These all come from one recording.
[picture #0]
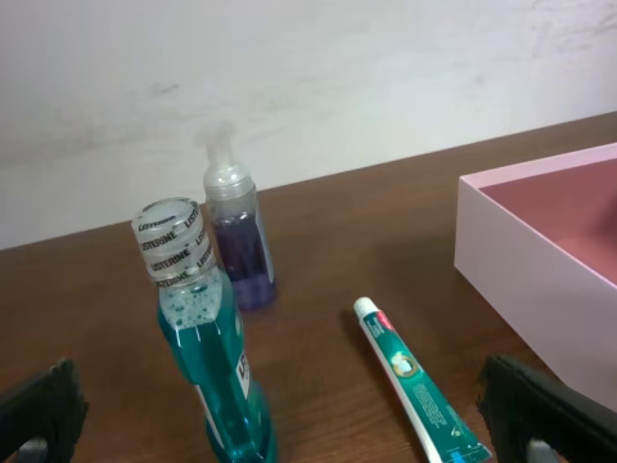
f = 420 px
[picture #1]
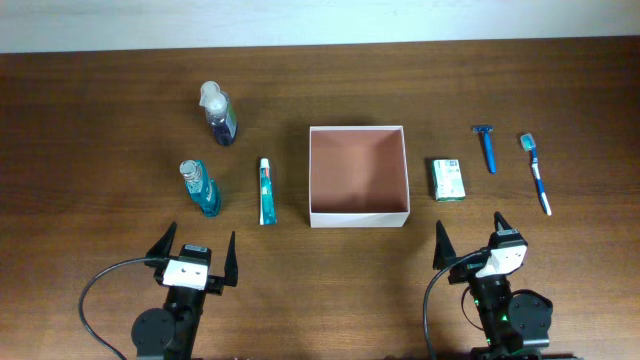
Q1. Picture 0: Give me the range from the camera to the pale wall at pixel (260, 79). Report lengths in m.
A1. 0.556 m

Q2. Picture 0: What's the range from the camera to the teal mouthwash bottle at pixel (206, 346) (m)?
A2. 0.181 m

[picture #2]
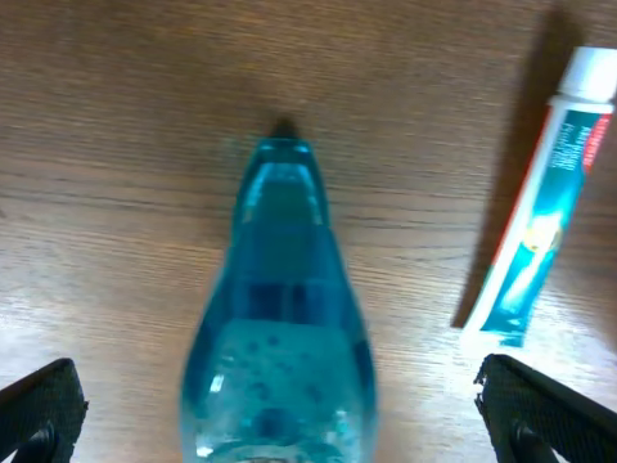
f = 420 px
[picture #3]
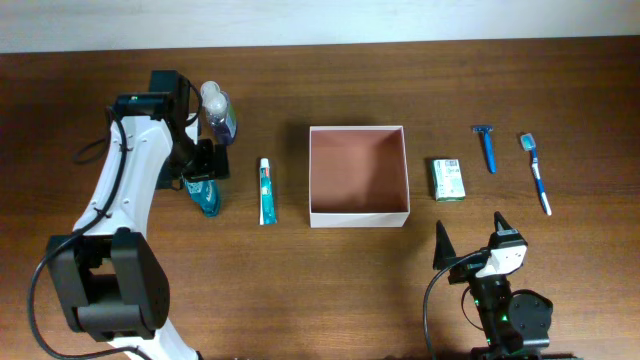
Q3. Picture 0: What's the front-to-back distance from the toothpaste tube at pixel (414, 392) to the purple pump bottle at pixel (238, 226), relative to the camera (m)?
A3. 0.081 m

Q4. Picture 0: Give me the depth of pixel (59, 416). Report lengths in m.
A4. 0.083 m

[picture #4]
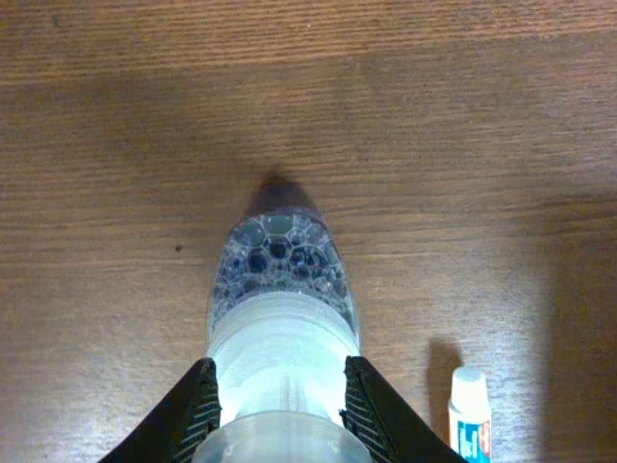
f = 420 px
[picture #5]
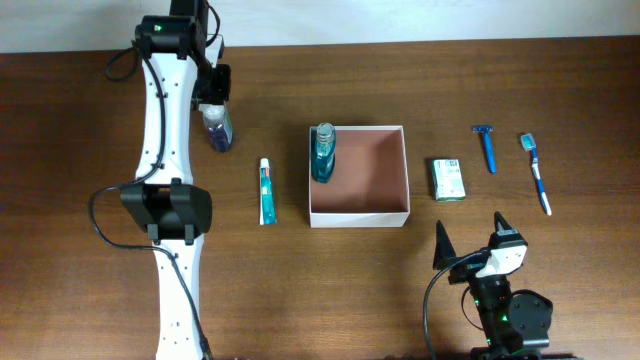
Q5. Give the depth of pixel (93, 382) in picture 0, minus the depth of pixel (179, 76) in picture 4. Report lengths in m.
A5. 0.125 m

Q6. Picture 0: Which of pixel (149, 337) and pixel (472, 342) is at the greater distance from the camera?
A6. pixel (149, 337)

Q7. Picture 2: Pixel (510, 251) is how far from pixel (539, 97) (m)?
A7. 0.068 m

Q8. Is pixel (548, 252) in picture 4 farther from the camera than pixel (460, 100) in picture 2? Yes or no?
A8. yes

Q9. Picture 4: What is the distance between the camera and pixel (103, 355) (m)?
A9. 0.238 m

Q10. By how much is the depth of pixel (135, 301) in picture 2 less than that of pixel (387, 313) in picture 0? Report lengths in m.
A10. 0.145 m

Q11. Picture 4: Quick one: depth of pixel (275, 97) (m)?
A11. 0.210 m

